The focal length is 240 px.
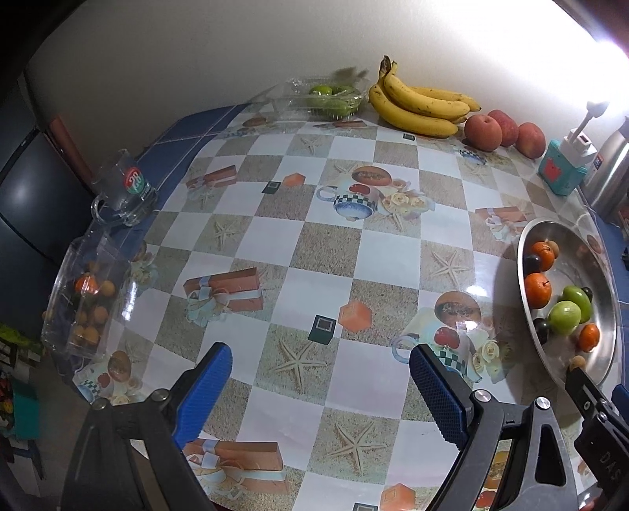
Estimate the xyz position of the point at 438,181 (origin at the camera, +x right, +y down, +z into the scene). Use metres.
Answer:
(0.166, -0.132, 0.285)

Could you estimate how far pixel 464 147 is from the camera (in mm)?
320

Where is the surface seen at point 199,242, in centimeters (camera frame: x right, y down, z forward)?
(-15.1, -4.3, 27.8)

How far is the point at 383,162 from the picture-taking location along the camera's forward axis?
0.309m

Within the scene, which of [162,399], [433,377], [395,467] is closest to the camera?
[162,399]

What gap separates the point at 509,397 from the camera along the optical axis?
0.159 metres

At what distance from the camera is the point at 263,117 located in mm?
419

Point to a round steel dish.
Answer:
[606,346]

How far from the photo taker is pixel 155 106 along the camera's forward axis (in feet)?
1.604

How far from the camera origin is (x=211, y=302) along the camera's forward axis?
0.238 m

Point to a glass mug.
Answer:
(126, 189)

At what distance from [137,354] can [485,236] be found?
0.444m

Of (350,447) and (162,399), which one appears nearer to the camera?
(162,399)

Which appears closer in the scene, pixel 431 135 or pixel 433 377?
pixel 433 377

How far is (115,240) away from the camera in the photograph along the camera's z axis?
0.311 m

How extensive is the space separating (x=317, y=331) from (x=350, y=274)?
65 mm

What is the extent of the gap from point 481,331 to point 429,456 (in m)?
0.128

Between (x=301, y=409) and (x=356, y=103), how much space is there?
0.461 metres

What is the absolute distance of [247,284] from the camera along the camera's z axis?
24.4 centimetres
